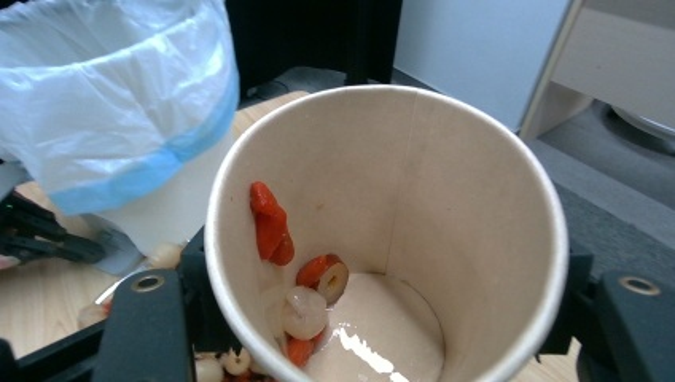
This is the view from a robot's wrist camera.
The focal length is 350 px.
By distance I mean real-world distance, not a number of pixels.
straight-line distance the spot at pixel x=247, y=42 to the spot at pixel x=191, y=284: 1.70 metres.
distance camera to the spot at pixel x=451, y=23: 1.51 metres.
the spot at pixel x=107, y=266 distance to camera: 0.39 metres.
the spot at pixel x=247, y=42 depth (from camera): 1.57 metres.
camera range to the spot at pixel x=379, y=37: 1.56 metres.
